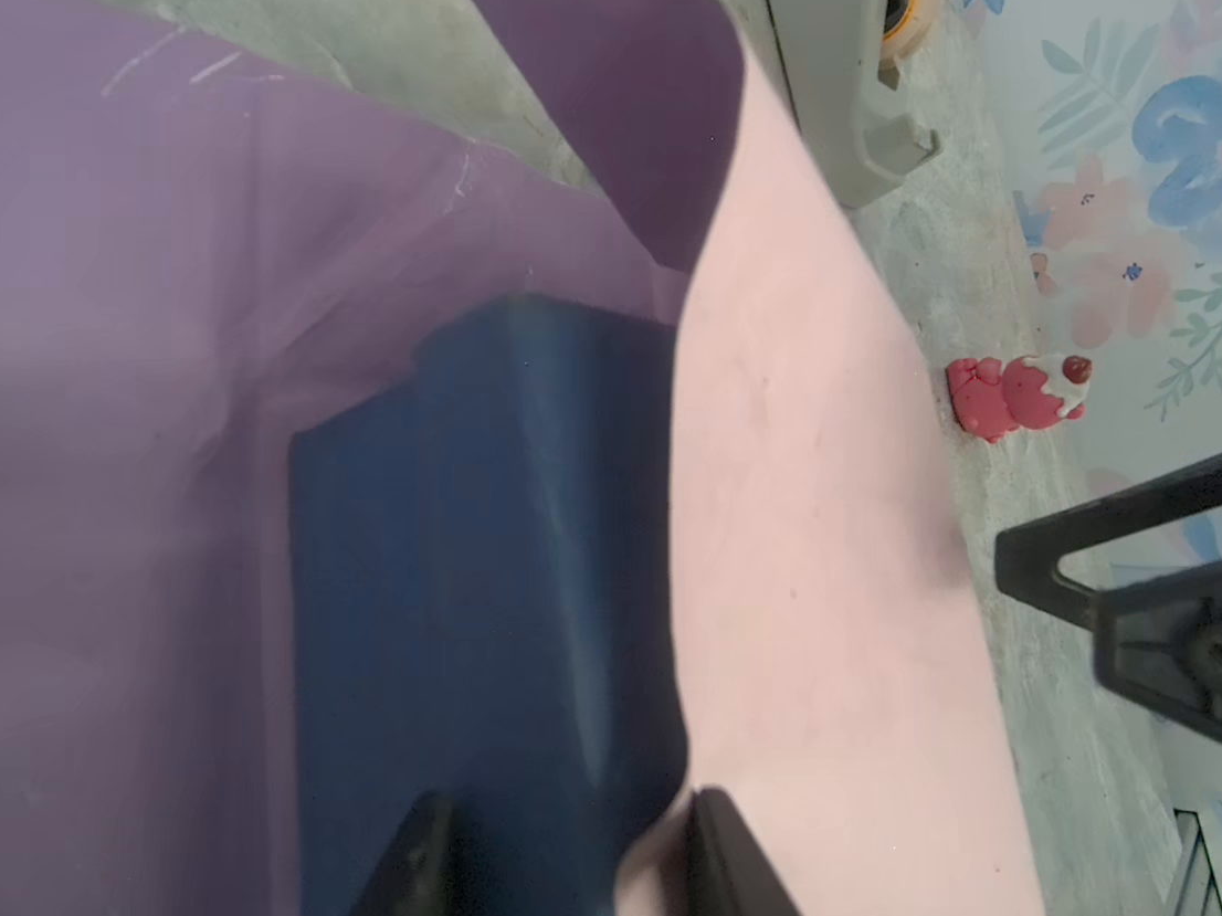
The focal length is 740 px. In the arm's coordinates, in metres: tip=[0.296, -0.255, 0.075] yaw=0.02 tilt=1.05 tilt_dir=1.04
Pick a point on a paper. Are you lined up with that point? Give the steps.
Paper: at (800, 525)
Spot straight below the gripper: (581, 816)
Offset right in the picture: about 0.037 m
Offset up in the picture: about 0.038 m
Picture right, in the arm's axes = (cos(yaw), sin(yaw)) = (cos(0.02), sin(0.02)) = (1.000, 0.020)
Picture up, in the arm's axes = (-sin(yaw), cos(yaw)) = (-0.020, 1.000)
Move = offset right * picture right + offset up * picture up = 0.037 * (1.000, 0.020) + 0.038 * (-0.020, 1.000) = (0.036, 0.039) m
Goal = tip + move = (0.296, -0.255) + (0.036, 0.039) = (0.332, -0.216) m
Distance to move = sqrt(0.036^2 + 0.039^2) = 0.053 m
Lined up (within 0.02 m)? 0.053 >= 0.02, so no
